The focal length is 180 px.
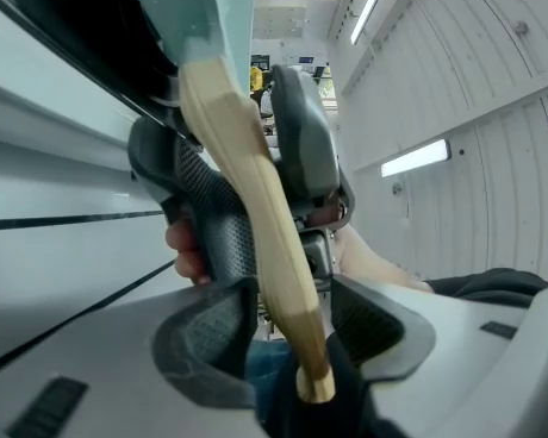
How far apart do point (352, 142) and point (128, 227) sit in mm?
3724

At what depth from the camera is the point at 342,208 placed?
15.0cm

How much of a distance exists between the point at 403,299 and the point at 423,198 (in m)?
2.56

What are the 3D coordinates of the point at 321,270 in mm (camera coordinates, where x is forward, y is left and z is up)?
(131, -34, -39)

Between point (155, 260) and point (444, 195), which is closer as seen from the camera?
point (155, 260)

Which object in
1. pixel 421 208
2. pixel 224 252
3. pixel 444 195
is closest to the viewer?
pixel 224 252

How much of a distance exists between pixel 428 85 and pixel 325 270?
2507 mm

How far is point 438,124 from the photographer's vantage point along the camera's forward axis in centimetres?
128.5

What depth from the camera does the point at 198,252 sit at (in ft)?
0.42

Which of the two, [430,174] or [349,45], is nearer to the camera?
[430,174]

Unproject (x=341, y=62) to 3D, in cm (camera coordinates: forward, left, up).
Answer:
(257.7, -128.5, 307.2)

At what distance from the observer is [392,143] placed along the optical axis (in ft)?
6.82

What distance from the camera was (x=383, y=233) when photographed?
280.2cm

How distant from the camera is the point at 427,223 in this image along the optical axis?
183.7cm

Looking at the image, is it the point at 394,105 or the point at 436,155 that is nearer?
the point at 436,155

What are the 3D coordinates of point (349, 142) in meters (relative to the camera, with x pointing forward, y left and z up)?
(3.159, -1.501, 1.513)

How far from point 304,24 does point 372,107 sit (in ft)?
7.64

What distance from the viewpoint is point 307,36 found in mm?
2580

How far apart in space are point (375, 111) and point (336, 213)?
3.10 meters

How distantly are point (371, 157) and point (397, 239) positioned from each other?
4.687 ft

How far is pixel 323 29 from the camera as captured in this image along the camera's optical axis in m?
2.40

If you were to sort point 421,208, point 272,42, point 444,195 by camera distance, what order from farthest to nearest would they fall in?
point 272,42, point 421,208, point 444,195

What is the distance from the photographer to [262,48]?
276.2 centimetres
